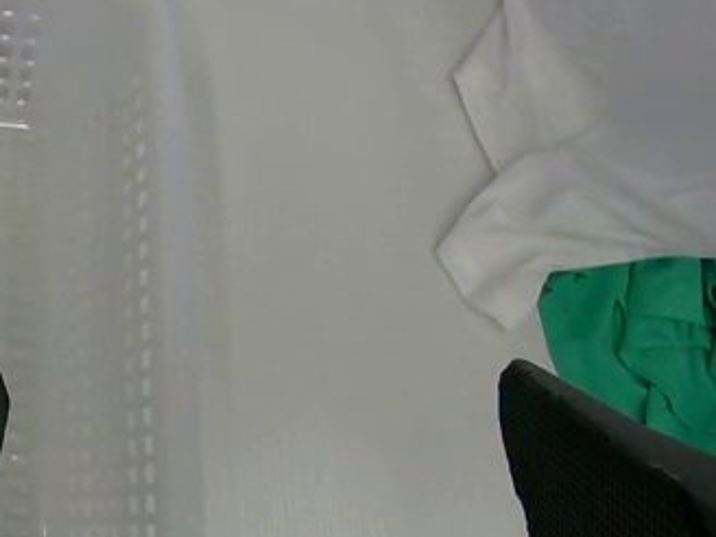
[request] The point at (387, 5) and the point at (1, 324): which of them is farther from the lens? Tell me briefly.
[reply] The point at (387, 5), by depth.
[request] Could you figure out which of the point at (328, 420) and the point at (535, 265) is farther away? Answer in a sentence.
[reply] The point at (535, 265) is the more distant one.
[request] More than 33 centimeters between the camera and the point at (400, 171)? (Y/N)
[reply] Y
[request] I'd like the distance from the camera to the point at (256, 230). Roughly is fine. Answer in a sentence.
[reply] I'd estimate 44 centimeters.
